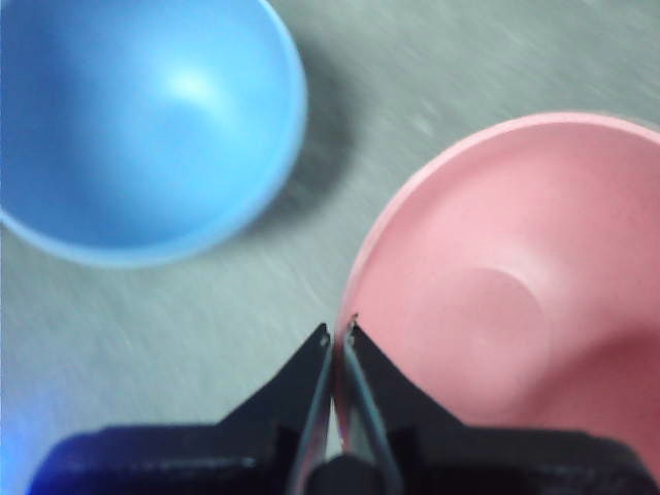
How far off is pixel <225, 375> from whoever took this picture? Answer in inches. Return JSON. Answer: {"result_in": 10.1}
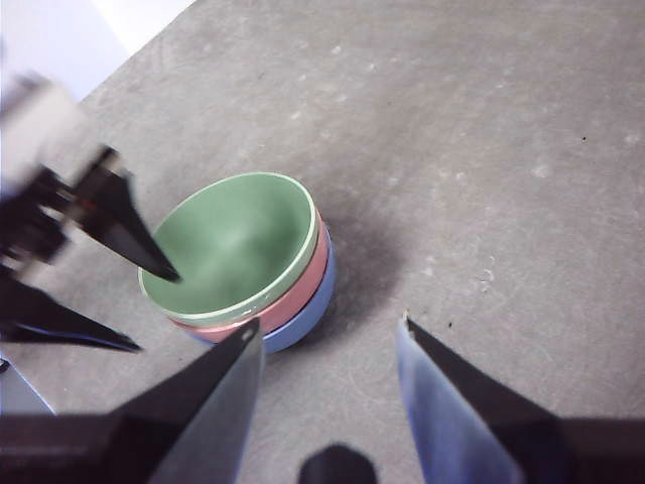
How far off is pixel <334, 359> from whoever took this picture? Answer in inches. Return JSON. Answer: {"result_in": 15.7}
